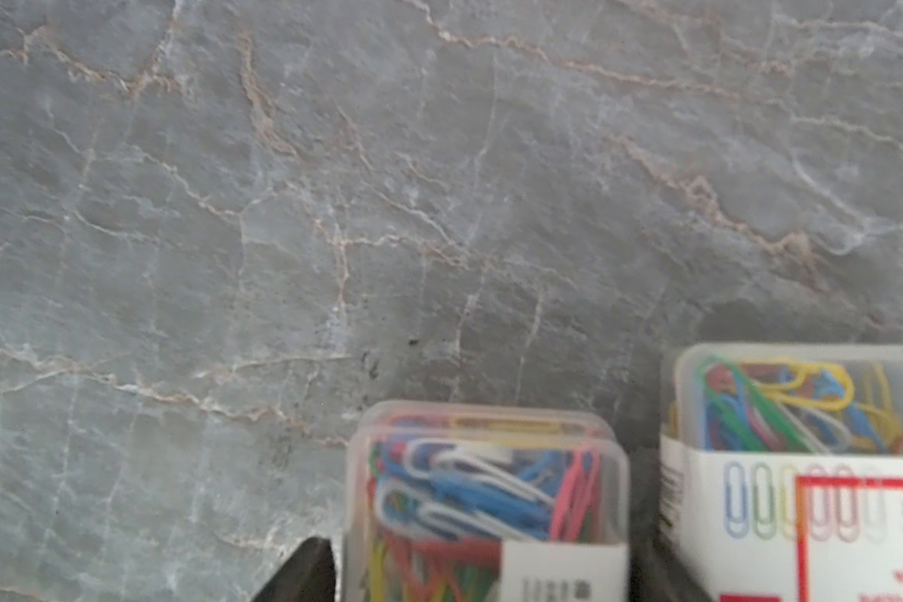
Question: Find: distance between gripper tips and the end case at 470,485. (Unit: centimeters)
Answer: about 2.3 cm

